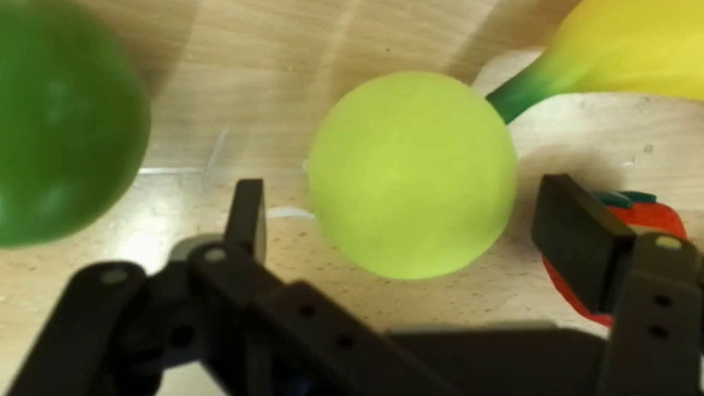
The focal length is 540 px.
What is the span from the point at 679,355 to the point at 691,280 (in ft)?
0.102

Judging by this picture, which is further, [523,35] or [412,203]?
[523,35]

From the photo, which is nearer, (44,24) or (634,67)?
(44,24)

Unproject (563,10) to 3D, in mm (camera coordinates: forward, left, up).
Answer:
(169, -65, 58)

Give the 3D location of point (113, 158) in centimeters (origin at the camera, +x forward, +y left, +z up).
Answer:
(13.0, 5.9, 1.0)

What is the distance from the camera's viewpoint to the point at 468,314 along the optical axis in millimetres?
232

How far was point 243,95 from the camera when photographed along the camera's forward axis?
17.1 cm

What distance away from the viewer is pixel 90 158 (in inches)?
4.89

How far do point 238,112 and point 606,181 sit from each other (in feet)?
0.446

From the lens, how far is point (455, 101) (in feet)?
0.477

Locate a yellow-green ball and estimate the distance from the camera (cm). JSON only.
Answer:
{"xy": [414, 172], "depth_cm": 13.6}

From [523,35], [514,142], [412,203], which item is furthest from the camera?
[514,142]

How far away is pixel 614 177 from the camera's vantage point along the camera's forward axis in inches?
8.02

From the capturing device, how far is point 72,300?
0.101 m

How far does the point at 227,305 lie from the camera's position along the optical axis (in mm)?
102

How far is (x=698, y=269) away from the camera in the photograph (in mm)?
114

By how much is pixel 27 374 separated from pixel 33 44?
7.0cm

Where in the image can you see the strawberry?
(651, 217)

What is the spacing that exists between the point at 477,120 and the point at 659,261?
54 mm
